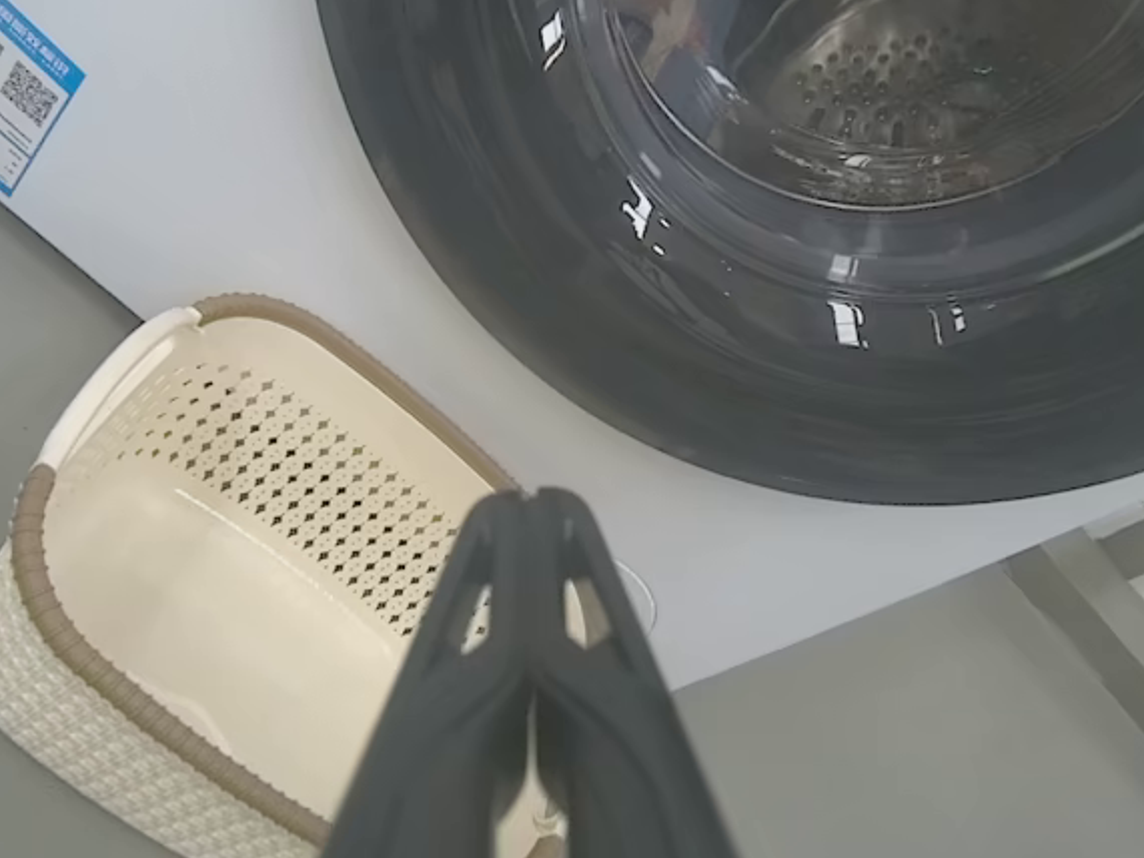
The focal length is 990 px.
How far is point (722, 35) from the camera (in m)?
0.403
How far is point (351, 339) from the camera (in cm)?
48.2
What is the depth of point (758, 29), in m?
0.399
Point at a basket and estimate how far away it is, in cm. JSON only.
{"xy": [249, 488], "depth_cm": 52.5}
